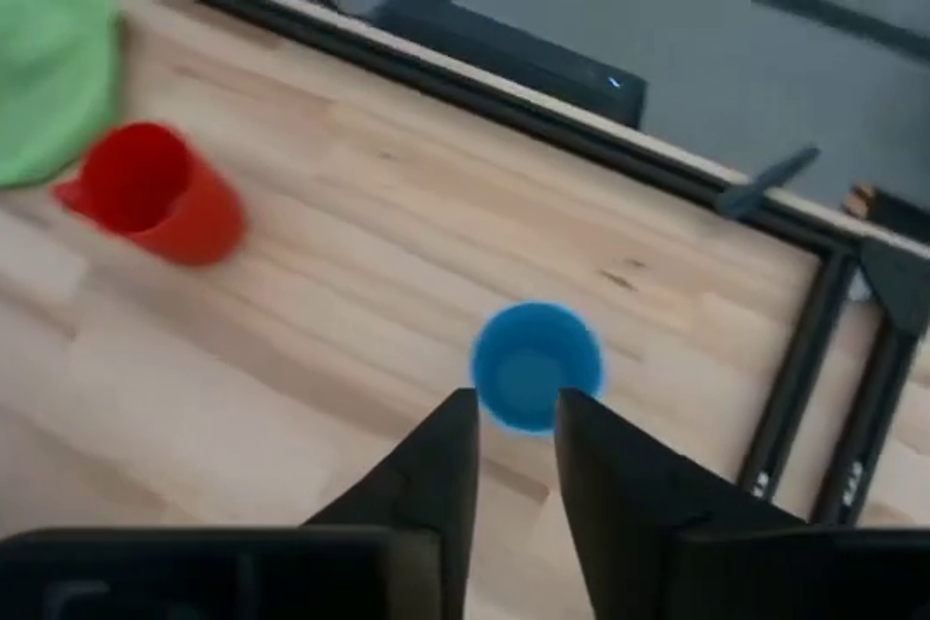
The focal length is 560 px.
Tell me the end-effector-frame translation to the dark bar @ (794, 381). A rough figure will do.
223 mm right, then 134 mm down, then 268 mm forward
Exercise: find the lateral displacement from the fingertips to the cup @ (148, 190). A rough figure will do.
270 mm left
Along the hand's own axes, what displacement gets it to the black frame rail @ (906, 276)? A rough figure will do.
313 mm right, then 64 mm down, then 302 mm forward
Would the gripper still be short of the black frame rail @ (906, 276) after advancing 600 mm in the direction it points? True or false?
False
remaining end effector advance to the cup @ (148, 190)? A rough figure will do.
Around 350 mm
